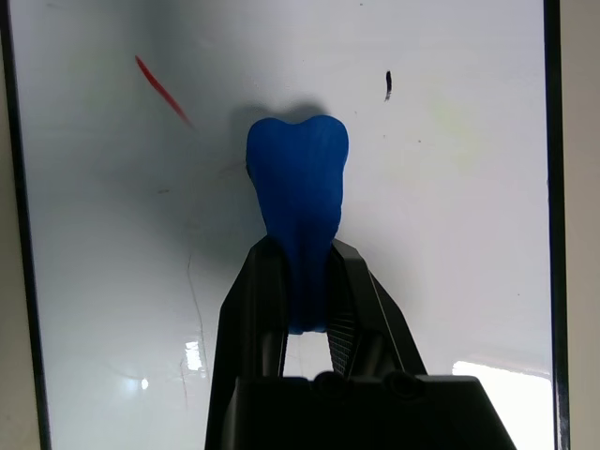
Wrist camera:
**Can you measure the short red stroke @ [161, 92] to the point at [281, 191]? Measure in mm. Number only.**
70

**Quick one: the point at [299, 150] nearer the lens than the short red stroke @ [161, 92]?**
yep

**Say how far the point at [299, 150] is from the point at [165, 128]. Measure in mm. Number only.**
62

